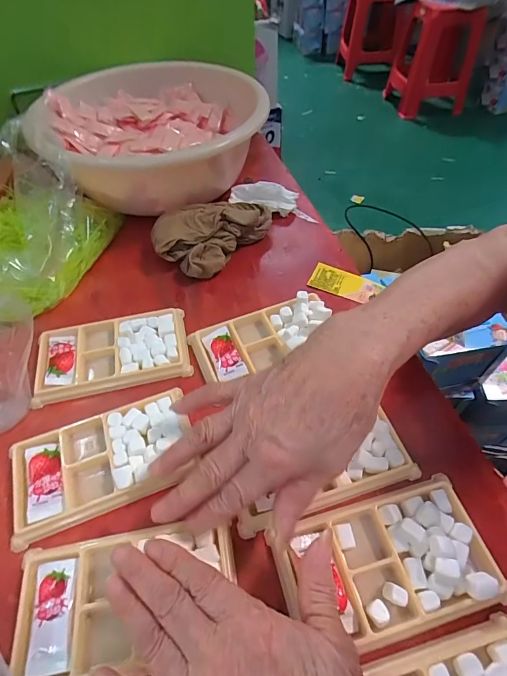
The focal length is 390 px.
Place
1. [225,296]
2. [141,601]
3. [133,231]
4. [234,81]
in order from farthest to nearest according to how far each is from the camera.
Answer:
[234,81]
[133,231]
[225,296]
[141,601]

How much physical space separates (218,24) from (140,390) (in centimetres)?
72.5

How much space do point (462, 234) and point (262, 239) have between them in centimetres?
84.2

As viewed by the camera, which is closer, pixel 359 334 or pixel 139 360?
pixel 359 334

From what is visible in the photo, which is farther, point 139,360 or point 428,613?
point 139,360

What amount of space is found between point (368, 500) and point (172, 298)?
0.854 feet

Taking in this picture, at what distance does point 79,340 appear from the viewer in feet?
1.202

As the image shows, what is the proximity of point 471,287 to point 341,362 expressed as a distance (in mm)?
134

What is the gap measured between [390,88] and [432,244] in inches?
54.03

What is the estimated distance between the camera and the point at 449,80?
6.793ft

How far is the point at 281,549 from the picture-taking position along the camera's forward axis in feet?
0.743

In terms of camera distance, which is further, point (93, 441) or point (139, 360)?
point (139, 360)

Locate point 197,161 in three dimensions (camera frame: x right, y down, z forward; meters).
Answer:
(-0.058, -0.184, 0.401)

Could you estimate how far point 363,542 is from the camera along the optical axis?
26.4 cm

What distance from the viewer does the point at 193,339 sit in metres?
0.366

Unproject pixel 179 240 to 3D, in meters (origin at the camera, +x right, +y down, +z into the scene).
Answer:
(-0.078, -0.104, 0.408)

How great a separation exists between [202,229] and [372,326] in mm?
246

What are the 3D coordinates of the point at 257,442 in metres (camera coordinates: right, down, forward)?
(0.002, 0.061, 0.226)

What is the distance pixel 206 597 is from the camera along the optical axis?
20.8cm

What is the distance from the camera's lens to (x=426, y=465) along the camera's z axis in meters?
0.294

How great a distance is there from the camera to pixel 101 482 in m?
0.290

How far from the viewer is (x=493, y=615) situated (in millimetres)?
235

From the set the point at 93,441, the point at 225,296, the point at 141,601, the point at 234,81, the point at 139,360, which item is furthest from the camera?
the point at 234,81
